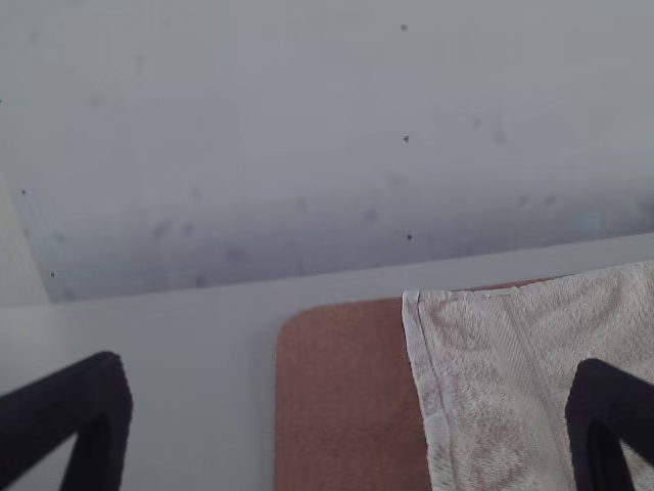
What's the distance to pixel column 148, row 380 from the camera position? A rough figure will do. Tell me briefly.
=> About 395 millimeters.
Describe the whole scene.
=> A light-coloured cloth lies partly over a reddish-brown, flat item with a rounded corner, on a pale grey surface. Behind them is a whitish, spotted panel or surface, and dark gripper fingers show at the lower left and lower right.
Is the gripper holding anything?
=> No, its two black fingers are wide apart with nothing gripped between them.
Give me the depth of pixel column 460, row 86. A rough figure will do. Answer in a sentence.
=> That's 693 millimeters.
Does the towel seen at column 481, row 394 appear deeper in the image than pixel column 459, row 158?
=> no
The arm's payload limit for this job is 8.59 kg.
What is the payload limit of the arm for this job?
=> The arm's payload limit is 8.59 kg.
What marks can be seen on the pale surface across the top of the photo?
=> Scattered small dark spots
